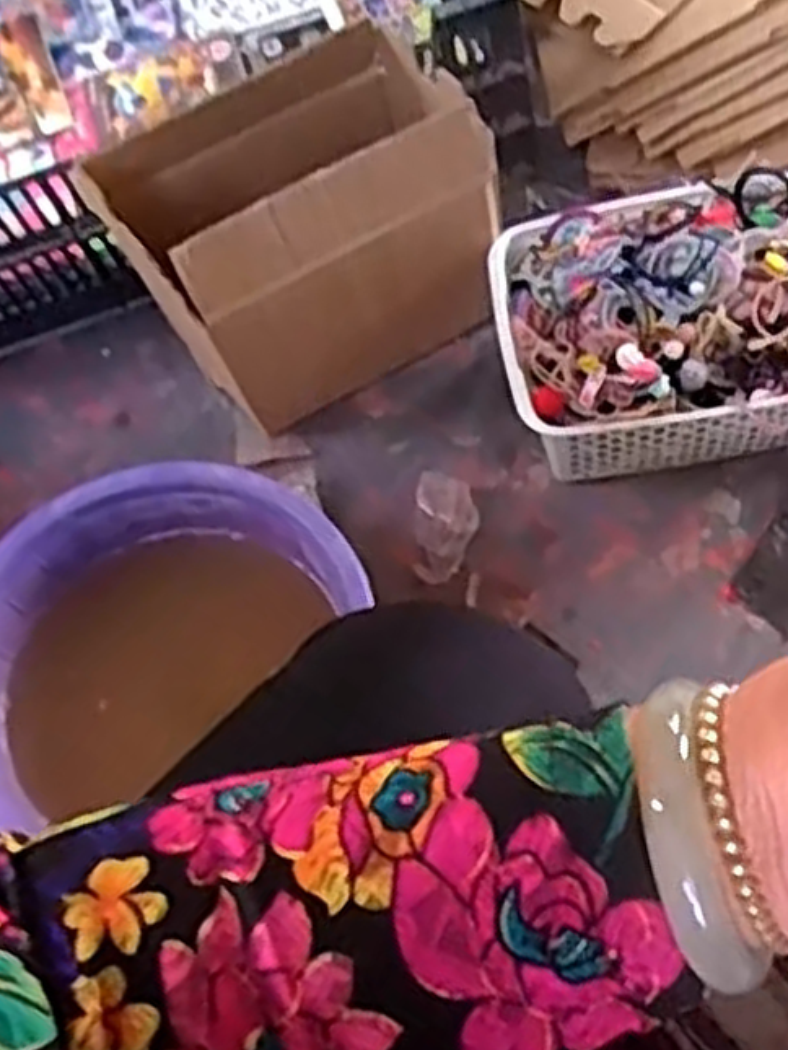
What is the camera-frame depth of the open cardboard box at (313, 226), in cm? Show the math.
Edges: (157, 305), (489, 129)
Physical size across the line of sight ~ 27.7 cm
Apparent size = sqrt((489 - 157)**2 + (305 - 129)**2) = 376 px
Focal length ~ 1160 px
Distance from the camera = focal length * physical size / apparent size = 1160 * 27.7 / 376 = 85.5 cm
